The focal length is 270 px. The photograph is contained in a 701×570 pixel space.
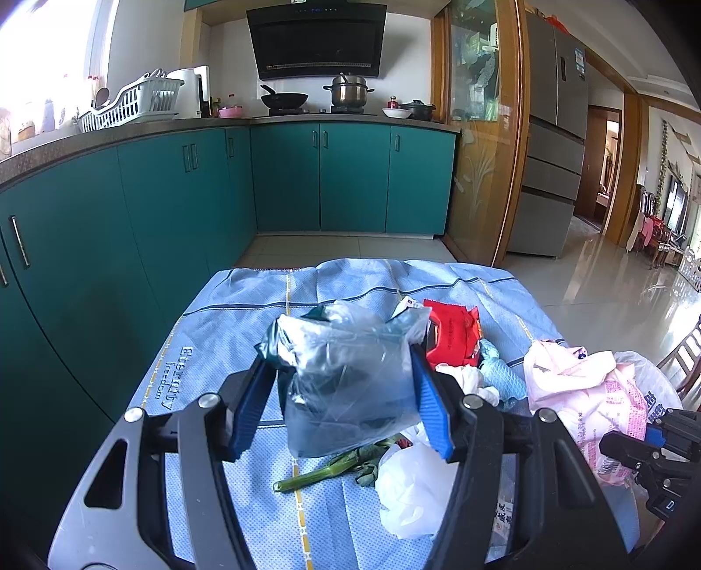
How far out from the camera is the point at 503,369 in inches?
8.30

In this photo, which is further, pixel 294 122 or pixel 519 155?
pixel 294 122

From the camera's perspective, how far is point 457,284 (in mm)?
387

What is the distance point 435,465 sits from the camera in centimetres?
11.9

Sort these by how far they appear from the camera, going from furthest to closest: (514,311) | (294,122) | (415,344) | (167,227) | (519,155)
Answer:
(294,122)
(519,155)
(167,227)
(514,311)
(415,344)

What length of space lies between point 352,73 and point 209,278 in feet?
5.639

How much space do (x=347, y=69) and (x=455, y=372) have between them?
2.086 meters

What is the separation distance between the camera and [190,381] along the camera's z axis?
236mm

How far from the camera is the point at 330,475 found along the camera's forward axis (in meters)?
0.164

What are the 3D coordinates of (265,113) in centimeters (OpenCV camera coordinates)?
(-55.8, -126.9, 169.6)

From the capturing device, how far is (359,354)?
8.9 cm

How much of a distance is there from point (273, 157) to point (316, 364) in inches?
64.25

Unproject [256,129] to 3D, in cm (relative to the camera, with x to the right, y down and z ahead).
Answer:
(-49.3, -90.8, 137.0)

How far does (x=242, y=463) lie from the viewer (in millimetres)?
170

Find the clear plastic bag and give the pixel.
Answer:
[351,382]

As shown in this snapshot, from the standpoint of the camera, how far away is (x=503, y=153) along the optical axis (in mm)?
976

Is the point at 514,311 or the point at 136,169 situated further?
the point at 136,169

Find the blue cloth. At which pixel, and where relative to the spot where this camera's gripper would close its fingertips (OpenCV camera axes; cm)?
(246,316), offset (-11.9, 0.9, 19.6)

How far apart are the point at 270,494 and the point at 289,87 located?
2187 mm
